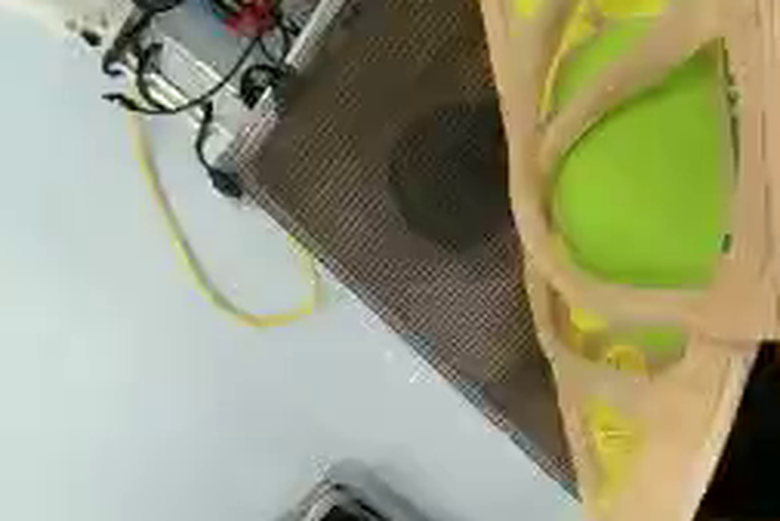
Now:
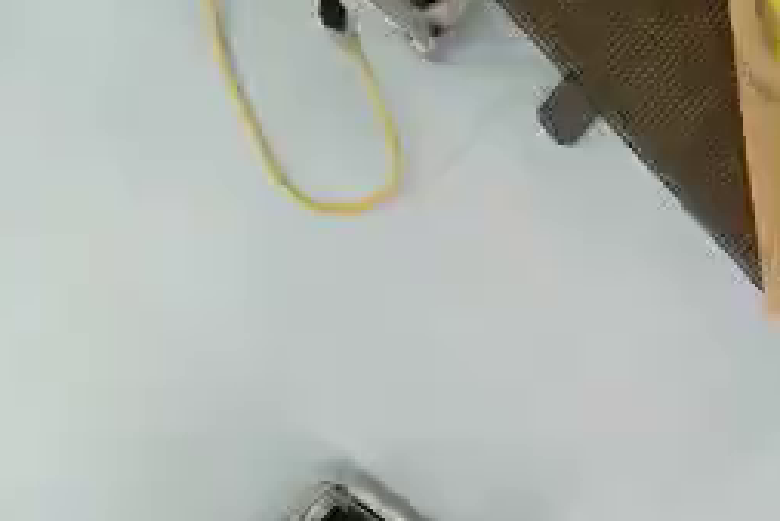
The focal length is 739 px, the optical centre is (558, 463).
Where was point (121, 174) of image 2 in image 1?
[58, 288]
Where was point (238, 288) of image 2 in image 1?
[173, 393]
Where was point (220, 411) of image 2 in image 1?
[159, 508]
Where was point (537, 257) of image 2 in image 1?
hidden
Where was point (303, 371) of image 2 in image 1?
[237, 470]
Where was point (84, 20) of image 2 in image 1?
[18, 146]
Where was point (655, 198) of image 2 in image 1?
hidden
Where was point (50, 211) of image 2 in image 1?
out of view
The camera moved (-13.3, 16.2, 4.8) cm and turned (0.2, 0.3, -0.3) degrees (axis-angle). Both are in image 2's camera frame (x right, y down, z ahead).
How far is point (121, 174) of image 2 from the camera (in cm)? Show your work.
In image 1: (58, 288)
Lens distortion: small
With the camera's turn undone = (58, 288) rotated by (-0.2, -0.3, 0.3) degrees = (54, 287)
Shift in y = 287 - 174 = 113 px
Pixels from centre = 287 - 463 = -176 px
Depth = (focal length * move down - pixels from centre * move ahead) / shift = (739 * 16.2 - (-176) * 4.8) / 113 = (11971.8 - (-844.8)) / 113 = 12816.6 / 113 = 113.4 cm
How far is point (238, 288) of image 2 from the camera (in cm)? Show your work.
In image 1: (173, 393)
Lens distortion: small
With the camera's turn undone = (173, 393) rotated by (-0.2, -0.3, 0.3) degrees = (169, 393)
Shift in y = 393 - 288 = 105 px
Pixels from centre = 393 - 463 = -70 px
Depth = (focal length * move down - pixels from centre * move ahead) / shift = (739 * 16.2 - (-70) * 4.8) / 105 = (11971.8 - (-336)) / 105 = 12307.8 / 105 = 117.2 cm
